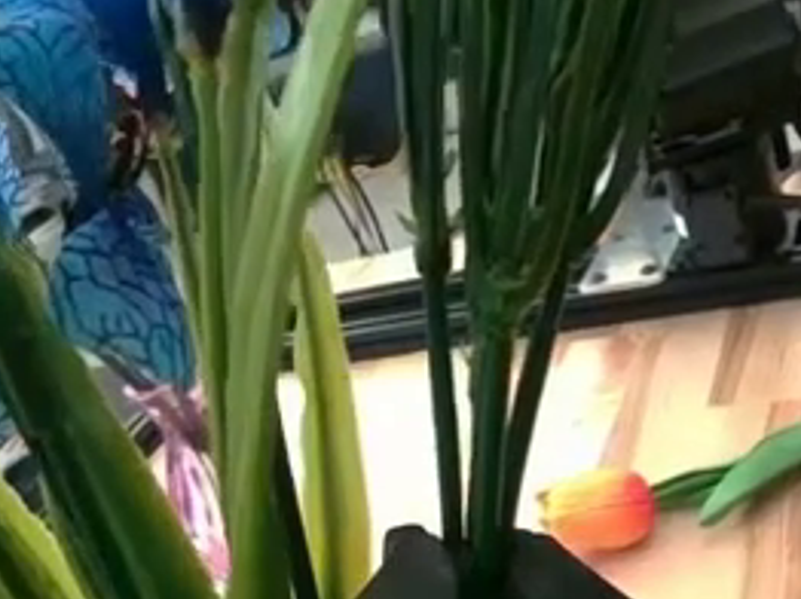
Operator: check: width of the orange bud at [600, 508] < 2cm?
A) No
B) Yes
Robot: A
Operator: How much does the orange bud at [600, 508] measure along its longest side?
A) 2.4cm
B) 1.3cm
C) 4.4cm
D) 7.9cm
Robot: C
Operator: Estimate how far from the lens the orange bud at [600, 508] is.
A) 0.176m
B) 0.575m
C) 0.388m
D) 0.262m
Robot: C
